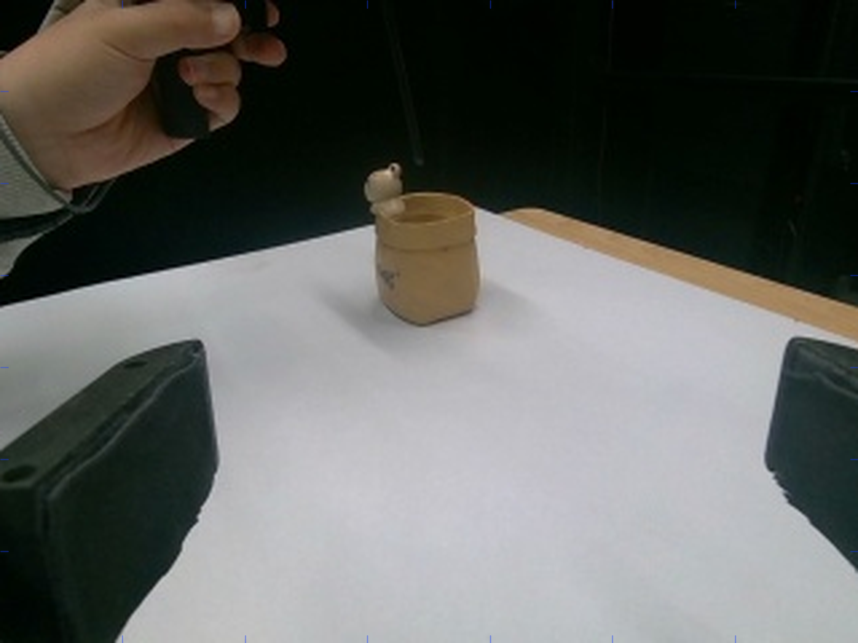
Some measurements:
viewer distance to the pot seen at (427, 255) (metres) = 0.400
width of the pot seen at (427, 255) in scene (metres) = 0.070
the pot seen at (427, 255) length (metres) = 0.102
